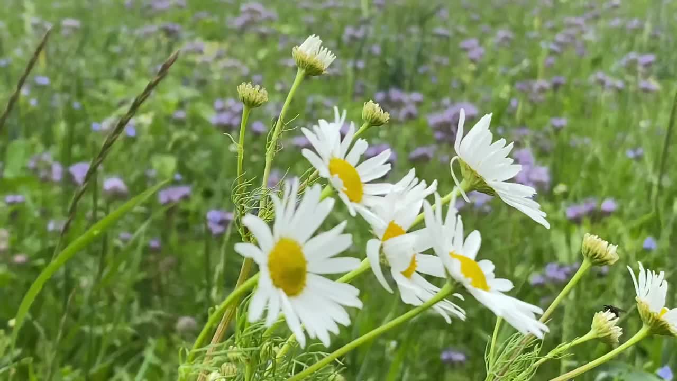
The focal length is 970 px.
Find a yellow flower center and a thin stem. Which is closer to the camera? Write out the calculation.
Yellow flower center: at (287, 266), depth: about 21.9 cm
Thin stem: at (263, 200), depth: about 26.6 cm
Comparison: 21.9 < 26.6
Closer: yellow flower center
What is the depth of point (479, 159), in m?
0.27
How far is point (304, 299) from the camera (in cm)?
22.0
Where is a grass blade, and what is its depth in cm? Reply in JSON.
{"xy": [71, 253], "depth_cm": 30.3}
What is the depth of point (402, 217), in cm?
24.1
